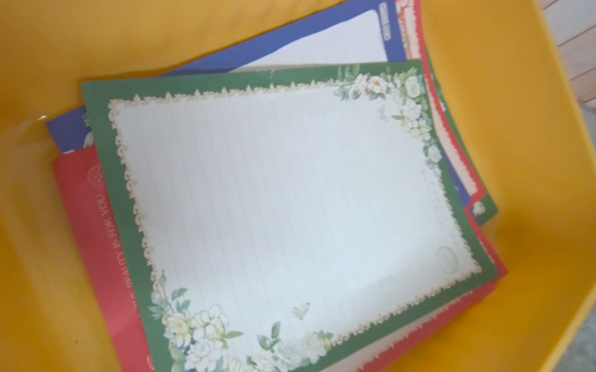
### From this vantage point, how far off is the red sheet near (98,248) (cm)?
12.7

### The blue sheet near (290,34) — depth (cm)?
20.1

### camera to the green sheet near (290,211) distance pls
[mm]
182

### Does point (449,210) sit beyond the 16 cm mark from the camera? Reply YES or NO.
YES

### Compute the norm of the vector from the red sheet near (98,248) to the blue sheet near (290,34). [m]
0.158

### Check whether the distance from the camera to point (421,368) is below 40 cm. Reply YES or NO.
YES

